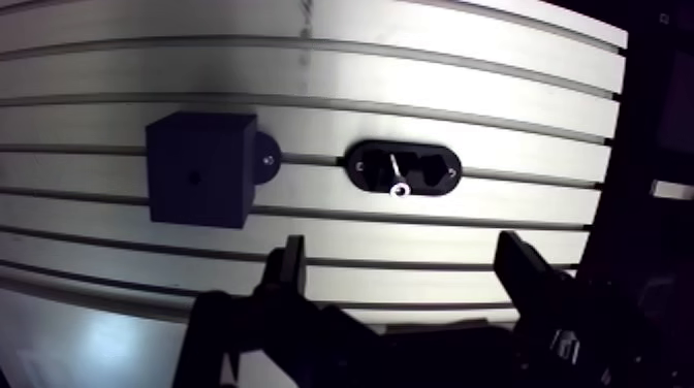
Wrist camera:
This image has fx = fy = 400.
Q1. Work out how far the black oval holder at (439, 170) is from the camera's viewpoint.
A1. about 31.2 centimetres

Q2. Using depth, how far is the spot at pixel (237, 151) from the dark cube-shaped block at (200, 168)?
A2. about 3.0 centimetres

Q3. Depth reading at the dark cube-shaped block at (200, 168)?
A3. about 27.1 centimetres

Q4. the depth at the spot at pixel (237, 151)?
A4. about 26.8 centimetres

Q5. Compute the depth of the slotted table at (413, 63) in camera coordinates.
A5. about 31.7 centimetres

